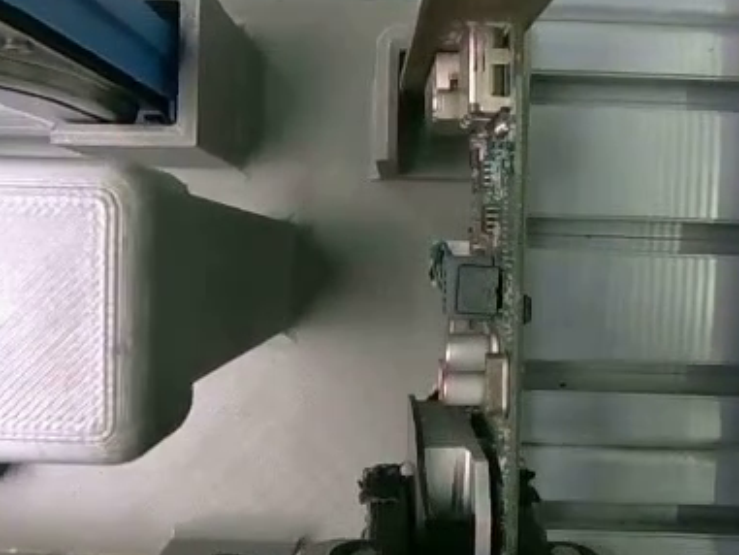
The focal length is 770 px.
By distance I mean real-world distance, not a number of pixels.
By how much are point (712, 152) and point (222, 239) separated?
0.154m

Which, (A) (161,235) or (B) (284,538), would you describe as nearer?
(A) (161,235)

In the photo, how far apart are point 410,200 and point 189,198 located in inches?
4.92

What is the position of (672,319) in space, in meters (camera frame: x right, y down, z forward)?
(0.084, 0.012, 0.208)

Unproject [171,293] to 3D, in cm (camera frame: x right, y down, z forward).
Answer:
(-2.0, 0.2, 7.8)

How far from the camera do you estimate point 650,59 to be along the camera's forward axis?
206mm

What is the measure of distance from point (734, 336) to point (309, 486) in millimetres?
125

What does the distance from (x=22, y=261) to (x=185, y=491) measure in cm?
15.8

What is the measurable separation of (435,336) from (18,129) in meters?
0.119

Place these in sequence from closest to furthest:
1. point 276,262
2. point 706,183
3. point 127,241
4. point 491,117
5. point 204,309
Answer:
point 127,241, point 204,309, point 491,117, point 276,262, point 706,183

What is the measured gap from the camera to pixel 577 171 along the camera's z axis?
209 millimetres

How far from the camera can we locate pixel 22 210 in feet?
0.227

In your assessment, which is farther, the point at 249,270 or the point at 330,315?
the point at 330,315

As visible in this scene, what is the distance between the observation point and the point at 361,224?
0.208 meters

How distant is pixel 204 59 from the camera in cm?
17.3

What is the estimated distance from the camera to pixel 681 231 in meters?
0.207

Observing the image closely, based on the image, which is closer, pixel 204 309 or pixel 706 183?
pixel 204 309

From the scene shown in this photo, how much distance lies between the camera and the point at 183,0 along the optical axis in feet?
0.559

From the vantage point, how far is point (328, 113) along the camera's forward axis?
208 millimetres

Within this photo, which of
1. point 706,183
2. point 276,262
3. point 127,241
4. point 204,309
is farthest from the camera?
point 706,183

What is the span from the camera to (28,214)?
0.227ft

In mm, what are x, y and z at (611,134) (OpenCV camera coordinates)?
(67, -39, 208)

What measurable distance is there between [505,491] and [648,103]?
0.130m
